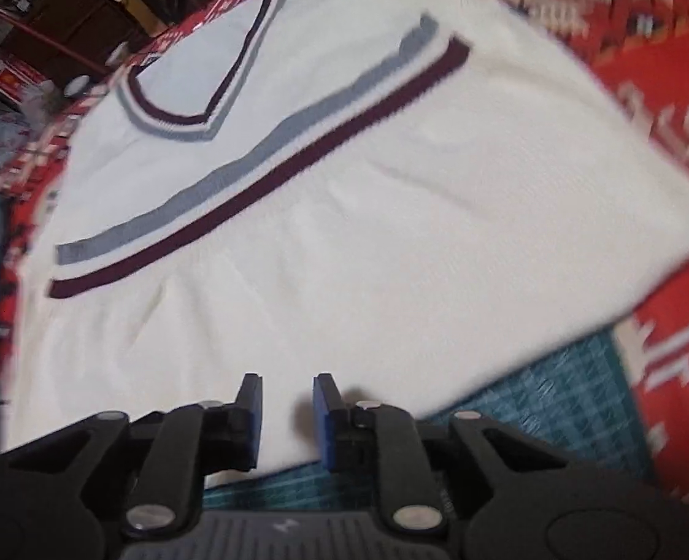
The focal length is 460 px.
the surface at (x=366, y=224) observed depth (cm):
21
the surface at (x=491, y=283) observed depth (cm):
18
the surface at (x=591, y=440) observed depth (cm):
15
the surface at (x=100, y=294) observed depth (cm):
27
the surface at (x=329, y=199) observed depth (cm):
22
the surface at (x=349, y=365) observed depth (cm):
19
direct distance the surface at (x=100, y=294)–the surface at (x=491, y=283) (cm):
24
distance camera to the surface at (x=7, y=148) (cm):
164
